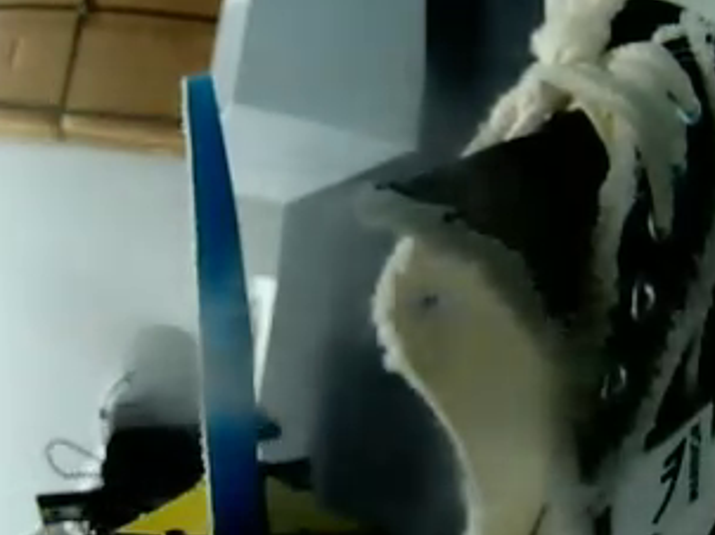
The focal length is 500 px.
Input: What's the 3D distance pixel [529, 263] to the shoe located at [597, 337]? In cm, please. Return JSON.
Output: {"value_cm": 2}
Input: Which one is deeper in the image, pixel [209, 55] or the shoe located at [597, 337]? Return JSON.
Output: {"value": "pixel [209, 55]"}
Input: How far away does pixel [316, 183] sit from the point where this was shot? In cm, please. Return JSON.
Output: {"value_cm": 54}
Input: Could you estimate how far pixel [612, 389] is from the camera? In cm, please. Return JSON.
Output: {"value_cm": 9}
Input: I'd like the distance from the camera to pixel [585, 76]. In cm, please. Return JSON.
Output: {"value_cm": 10}
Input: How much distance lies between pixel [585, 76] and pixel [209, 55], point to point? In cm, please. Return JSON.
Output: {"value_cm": 143}
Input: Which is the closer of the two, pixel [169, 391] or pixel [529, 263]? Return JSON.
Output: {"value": "pixel [529, 263]"}
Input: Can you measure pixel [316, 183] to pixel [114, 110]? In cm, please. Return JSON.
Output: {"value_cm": 101}
